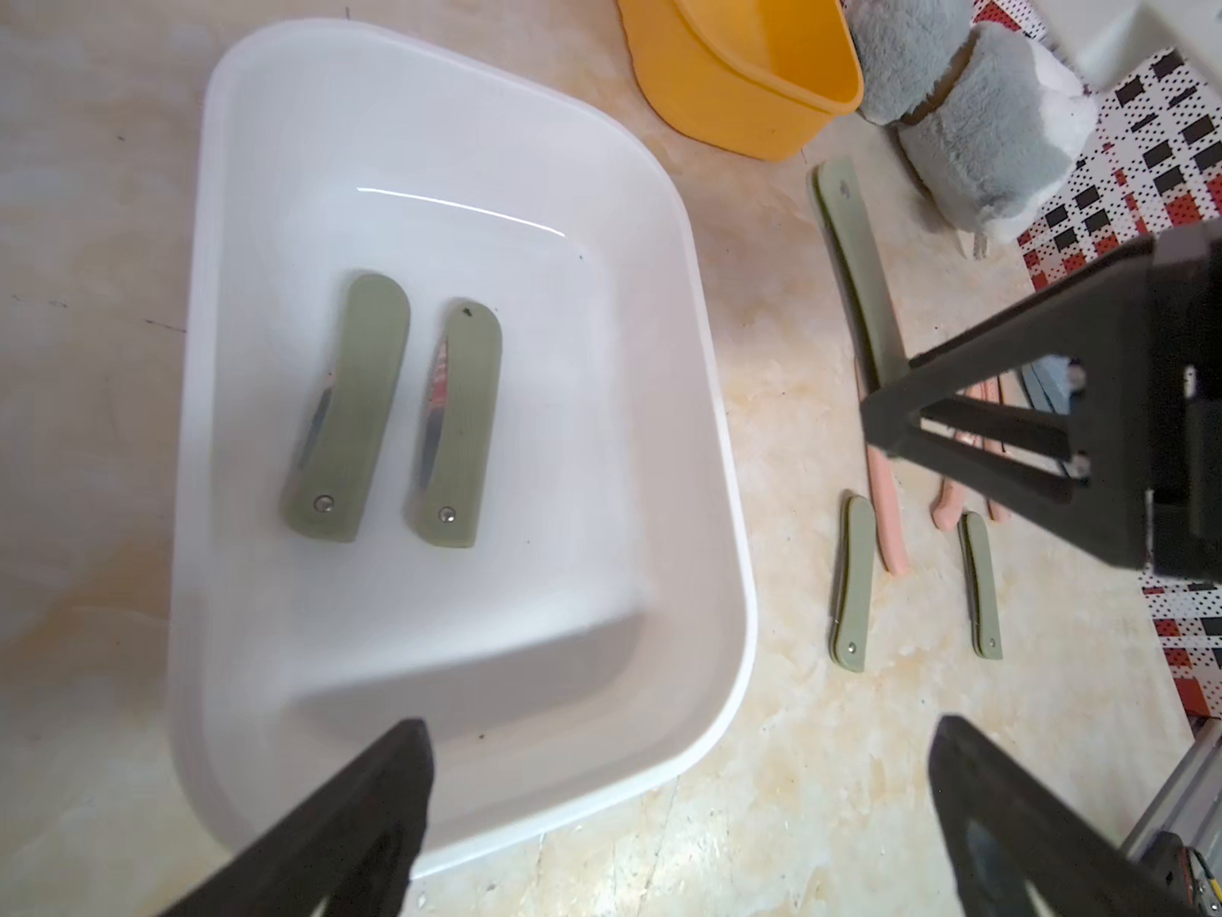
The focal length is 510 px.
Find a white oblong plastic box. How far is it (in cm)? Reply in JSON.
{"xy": [566, 644], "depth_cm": 21.8}
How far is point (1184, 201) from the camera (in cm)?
54.9
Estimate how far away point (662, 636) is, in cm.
22.6
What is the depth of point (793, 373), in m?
0.34
